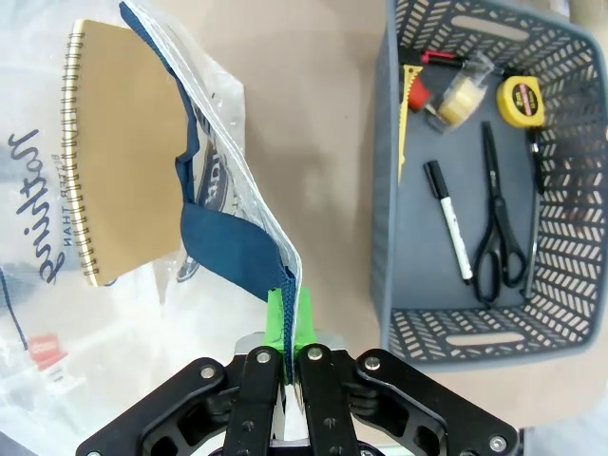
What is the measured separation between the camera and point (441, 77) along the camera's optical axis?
338mm

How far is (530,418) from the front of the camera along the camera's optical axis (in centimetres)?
38.1

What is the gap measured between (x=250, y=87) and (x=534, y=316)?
16.68 inches

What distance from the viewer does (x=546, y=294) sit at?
0.326m

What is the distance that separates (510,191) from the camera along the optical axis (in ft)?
1.164

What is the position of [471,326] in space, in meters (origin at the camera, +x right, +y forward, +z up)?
(0.179, 0.331, -0.098)

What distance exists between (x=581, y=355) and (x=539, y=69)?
407mm

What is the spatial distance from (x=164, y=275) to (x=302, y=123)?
228 millimetres

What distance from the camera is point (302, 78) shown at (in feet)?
1.162

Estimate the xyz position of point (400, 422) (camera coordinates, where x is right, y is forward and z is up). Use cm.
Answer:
(2.9, 9.1, -5.7)

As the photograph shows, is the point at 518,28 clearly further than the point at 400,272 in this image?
No

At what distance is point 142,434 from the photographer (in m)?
0.073

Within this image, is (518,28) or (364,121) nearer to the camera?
(518,28)

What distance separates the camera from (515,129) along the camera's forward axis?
34.8 centimetres

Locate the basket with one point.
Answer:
[390, 189]

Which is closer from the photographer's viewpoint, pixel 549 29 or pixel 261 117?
pixel 549 29

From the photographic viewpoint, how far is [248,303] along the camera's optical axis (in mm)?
370

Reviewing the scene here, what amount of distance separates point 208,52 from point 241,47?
0.040 meters

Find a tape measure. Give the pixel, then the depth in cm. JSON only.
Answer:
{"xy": [520, 101], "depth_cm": 31.9}

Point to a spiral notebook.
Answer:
(119, 142)

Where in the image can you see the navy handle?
(229,252)
